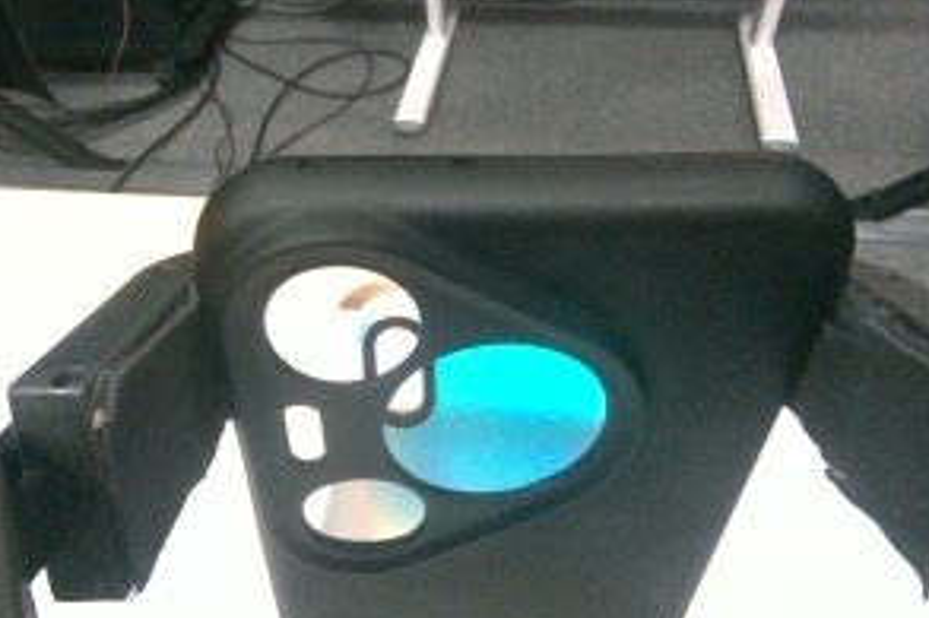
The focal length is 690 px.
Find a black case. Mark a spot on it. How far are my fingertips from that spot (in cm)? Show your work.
Where the fingertips would meet: pixel (493, 289), depth ~ 11.2 cm
Black case: pixel (531, 381), depth ~ 8.6 cm
Forward = object depth - fingertip depth = 8.6 - 11.2 = -2.6 cm
Right of the fingertips ~ 0.3 cm
Down from the fingertips ~ 1.0 cm
Straight-line distance = sqrt(forward**2 + right**2 + down**2) = sqrt((-2.6)**2 + 0.3**2 + 1.0**2) = 2.8 cm
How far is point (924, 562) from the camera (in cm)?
7.0
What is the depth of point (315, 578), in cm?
9.9
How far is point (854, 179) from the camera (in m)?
1.310
